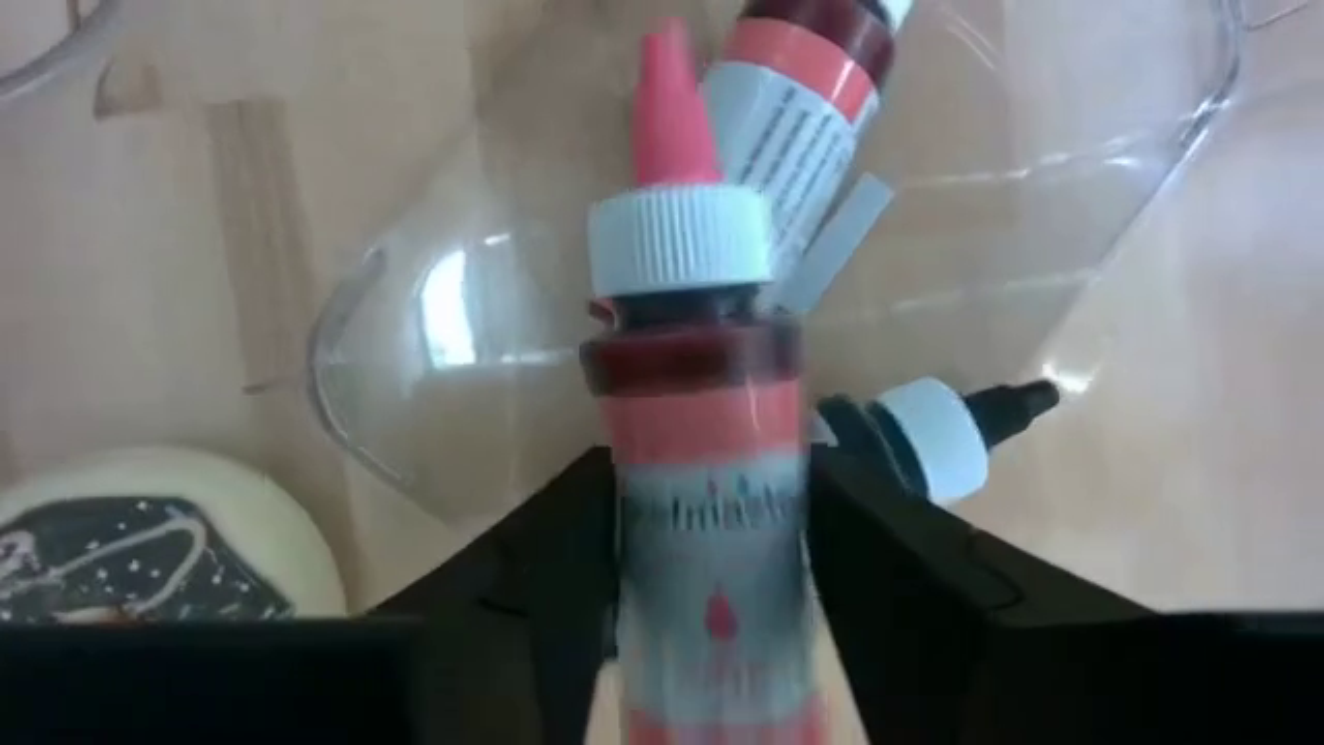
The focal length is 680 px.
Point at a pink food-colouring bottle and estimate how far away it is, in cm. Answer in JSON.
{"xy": [691, 369], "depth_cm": 8.7}
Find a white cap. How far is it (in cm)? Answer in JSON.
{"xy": [925, 406], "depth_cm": 13.7}
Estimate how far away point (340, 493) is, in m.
0.162
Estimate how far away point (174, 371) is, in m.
0.157
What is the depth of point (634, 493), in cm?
9.1
